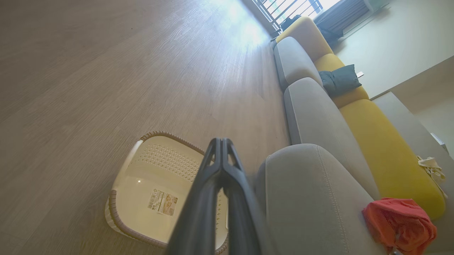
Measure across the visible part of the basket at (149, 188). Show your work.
Actual span ≈ 22.0 cm
Opposite edges: (130, 237), (172, 135)
Span in the image = √((172 - 130)² + (237 - 135)²) = 110 px
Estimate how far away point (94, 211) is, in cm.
38.1
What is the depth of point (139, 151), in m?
0.40
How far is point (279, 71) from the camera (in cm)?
208.0
